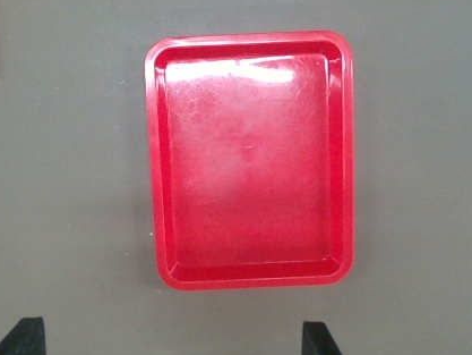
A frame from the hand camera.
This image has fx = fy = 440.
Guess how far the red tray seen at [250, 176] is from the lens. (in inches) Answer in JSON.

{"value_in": 23.6}

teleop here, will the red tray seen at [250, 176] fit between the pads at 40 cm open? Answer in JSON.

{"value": true}

